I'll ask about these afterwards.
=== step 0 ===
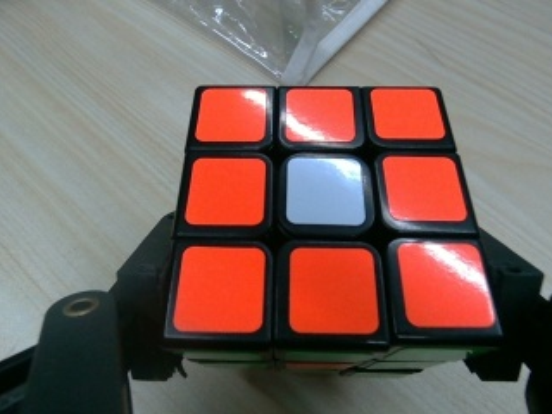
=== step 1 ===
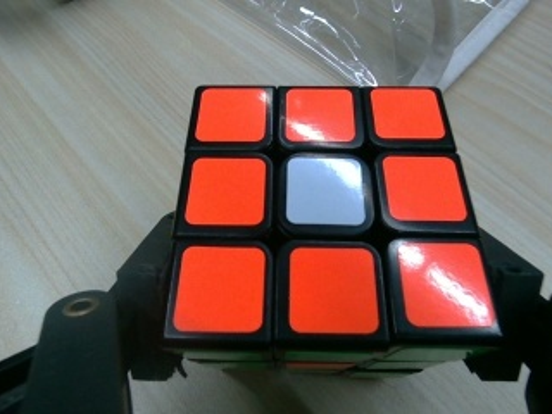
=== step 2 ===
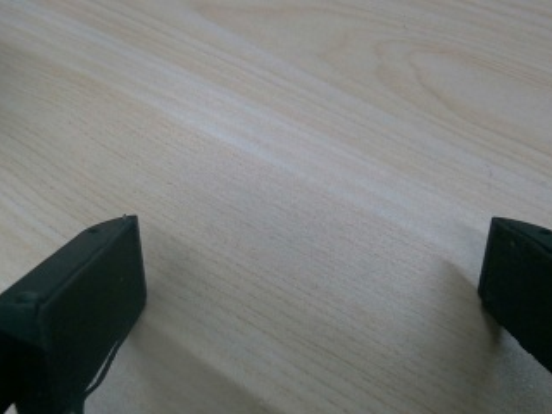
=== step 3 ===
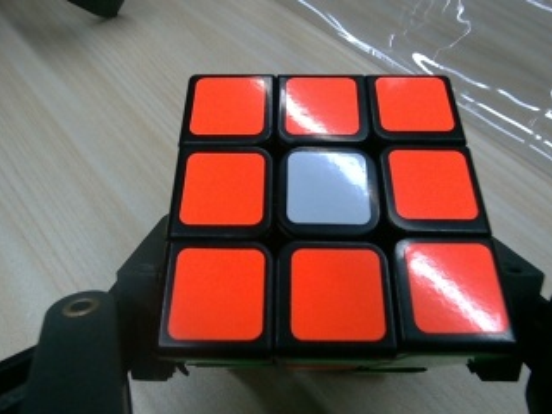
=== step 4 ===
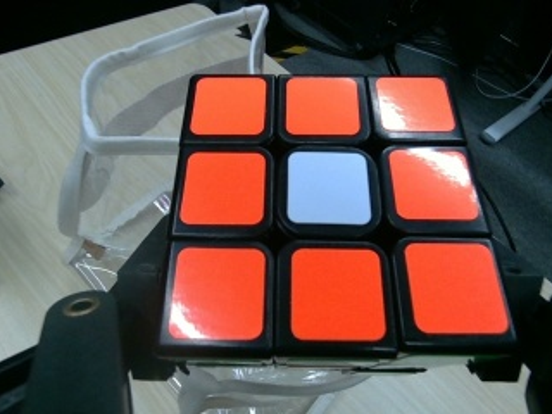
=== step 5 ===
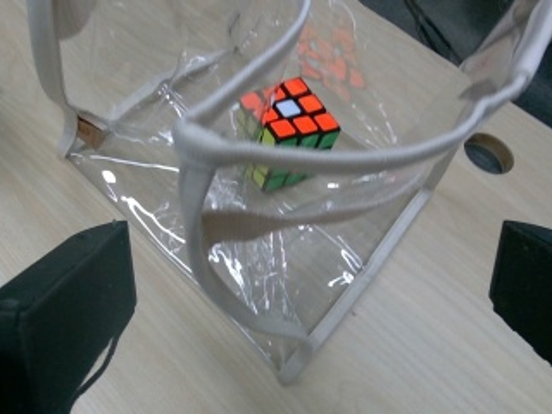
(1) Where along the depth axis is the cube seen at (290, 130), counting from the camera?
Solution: The camera is 0.272 m from the cube seen at (290, 130).
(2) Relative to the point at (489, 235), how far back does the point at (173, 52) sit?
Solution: Depth difference is 0.061 m.
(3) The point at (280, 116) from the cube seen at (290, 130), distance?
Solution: Looks like 0.014 m.
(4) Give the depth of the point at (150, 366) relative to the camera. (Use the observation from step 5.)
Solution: 0.237 m or so.
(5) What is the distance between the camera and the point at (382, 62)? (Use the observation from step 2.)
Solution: Approximately 0.139 m.
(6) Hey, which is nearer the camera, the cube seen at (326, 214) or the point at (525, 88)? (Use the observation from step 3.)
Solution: It looks like the cube seen at (326, 214) is nearer.
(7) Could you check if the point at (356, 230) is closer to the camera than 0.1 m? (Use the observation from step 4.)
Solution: yes
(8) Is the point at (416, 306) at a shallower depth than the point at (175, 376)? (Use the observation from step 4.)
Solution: yes
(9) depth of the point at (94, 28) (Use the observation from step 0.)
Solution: It's about 0.199 m away.
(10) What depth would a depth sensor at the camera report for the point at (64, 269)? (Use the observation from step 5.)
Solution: Looks like 0.065 m.
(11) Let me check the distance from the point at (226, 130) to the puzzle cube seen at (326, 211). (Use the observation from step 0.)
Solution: That's roughly 0.028 m.
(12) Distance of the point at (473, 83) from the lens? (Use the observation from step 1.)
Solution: The point at (473, 83) sits about 0.172 m away.
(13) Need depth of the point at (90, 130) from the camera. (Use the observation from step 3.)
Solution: I'd say 0.154 m.
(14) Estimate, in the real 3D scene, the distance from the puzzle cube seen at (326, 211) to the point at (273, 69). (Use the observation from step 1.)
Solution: approx 0.124 m
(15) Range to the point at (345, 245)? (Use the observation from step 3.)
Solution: 0.065 m from the camera.
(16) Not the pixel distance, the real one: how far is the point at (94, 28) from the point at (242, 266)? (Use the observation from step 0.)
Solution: ~0.194 m
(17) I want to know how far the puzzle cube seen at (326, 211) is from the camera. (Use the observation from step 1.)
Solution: 0.068 m or so.
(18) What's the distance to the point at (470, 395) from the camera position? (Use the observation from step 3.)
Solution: Roughly 0.108 m.
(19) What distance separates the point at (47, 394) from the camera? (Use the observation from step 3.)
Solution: Around 0.050 m.
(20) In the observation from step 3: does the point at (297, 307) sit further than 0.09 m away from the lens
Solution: no
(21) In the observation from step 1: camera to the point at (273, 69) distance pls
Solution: Approximately 0.174 m.
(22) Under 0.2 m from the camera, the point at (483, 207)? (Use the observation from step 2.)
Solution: yes
